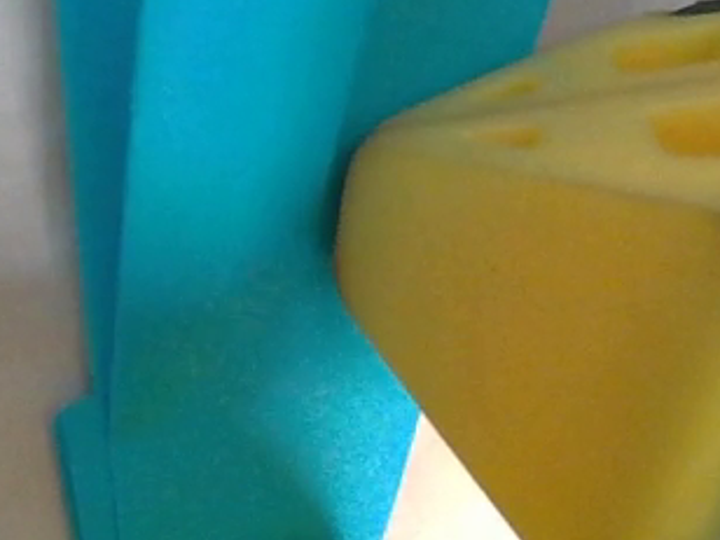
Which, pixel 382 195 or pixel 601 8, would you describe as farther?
pixel 601 8

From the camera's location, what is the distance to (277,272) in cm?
7.6

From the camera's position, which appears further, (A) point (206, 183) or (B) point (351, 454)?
(B) point (351, 454)

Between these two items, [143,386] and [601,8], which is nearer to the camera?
[143,386]

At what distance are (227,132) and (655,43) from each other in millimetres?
41

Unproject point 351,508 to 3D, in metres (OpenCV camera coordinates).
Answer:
(-0.001, 0.024, 0.092)

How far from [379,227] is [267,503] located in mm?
29

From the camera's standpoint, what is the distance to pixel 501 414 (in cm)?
6.6

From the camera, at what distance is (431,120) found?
74mm

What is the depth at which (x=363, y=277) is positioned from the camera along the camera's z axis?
0.248ft

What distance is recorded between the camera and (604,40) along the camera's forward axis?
0.283 ft

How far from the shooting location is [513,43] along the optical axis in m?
0.086

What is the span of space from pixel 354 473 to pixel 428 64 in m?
0.040

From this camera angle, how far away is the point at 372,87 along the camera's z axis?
0.075 metres

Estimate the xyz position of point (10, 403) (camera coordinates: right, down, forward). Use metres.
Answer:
(-0.026, 0.010, 0.067)

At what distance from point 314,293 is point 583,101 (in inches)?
1.07

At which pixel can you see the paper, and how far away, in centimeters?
(295, 50), 6.7 centimeters

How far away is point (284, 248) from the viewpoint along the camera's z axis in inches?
2.98
